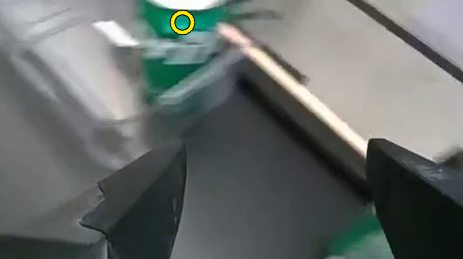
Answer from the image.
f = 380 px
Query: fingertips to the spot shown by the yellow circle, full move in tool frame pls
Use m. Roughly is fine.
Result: 0.05 m to the left, 0.01 m up and 0.15 m forward
